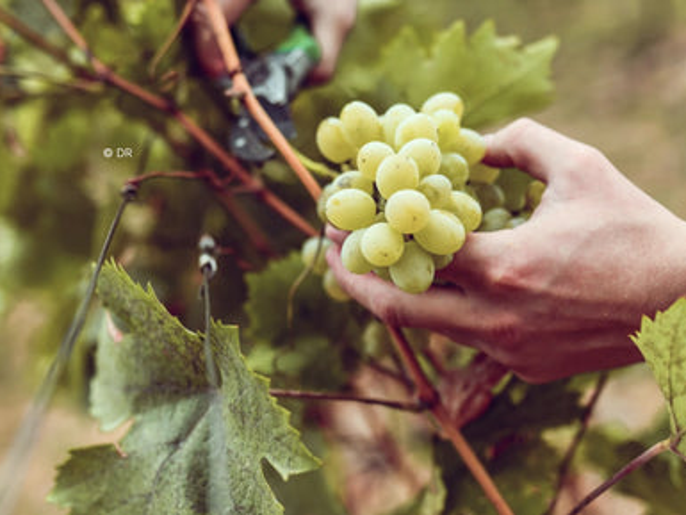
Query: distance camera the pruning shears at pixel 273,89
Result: 62.7 cm.
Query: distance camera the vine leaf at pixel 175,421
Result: 54.3 cm.
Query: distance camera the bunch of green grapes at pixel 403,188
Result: 51.4 cm.
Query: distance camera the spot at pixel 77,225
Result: 86.2 cm.
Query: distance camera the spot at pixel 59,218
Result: 86.2 cm.
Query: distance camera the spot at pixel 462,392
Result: 61.5 cm.
